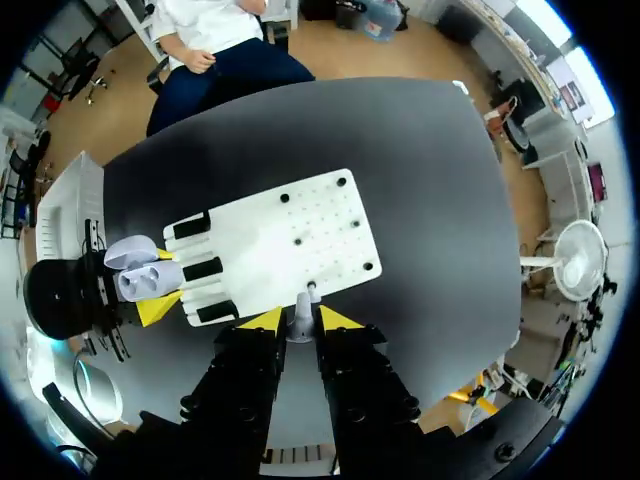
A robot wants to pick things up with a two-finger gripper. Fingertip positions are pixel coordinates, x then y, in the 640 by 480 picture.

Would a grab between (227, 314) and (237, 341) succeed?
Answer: No

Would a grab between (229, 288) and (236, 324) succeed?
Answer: Yes

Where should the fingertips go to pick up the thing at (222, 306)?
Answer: [[216, 294], [226, 322]]

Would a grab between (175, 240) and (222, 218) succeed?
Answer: Yes

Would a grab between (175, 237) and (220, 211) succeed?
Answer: Yes

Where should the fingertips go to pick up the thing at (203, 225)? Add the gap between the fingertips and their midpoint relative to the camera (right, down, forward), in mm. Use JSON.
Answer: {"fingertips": [[193, 213], [201, 242]], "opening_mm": 43, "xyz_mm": [-156, -8, 270]}

